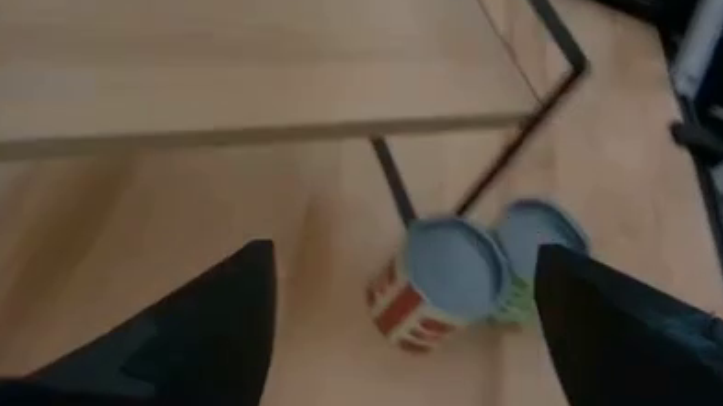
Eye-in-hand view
### Estimate the distance from the camera to the point at (x=219, y=19). No need to be exact. Write numbers in words.
Two hundred forty-eight millimetres

### what's the real distance the point at (x=271, y=296) to the point at (x=219, y=19)
No need to be exact. Write numbers in words.
One hundred eighty-one millimetres

### How far apart are the point at (x=131, y=135) and the point at (x=701, y=338) in real space, point to point? No need to be exact. Write numbers in words.
One hundred eighty-five millimetres

### What's the camera's distance to the point at (x=315, y=70)? No need to be exact. Write numbers in words.
Two hundred forty-seven millimetres

### I need the actual distance from the point at (x=692, y=68) to the point at (x=258, y=10), not the on-screen one. No need to be exact. Write numbers in words.
Five hundred thirty-six millimetres

### Find out if the point at (x=692, y=68) is farther than 380 millimetres from the camera
Yes

### Determine whether the point at (x=131, y=135) or the point at (x=258, y=10) is closer to the camera.
The point at (x=131, y=135)

